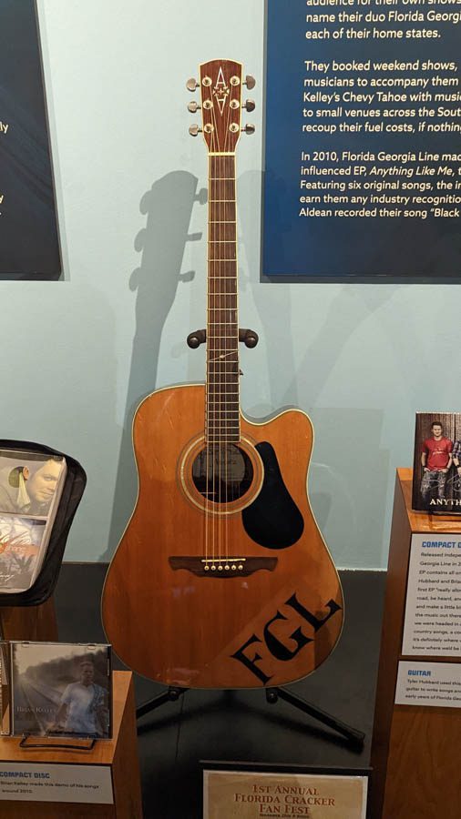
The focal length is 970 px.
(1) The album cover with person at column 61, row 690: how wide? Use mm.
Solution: 140
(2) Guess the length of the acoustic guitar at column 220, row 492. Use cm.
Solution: 103.8
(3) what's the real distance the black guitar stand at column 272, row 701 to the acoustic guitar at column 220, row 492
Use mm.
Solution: 372
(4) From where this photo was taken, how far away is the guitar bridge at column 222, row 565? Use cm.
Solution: 161.7
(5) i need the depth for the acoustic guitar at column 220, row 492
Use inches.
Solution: 63.2
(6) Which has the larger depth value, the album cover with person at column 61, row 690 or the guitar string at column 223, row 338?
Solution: guitar string
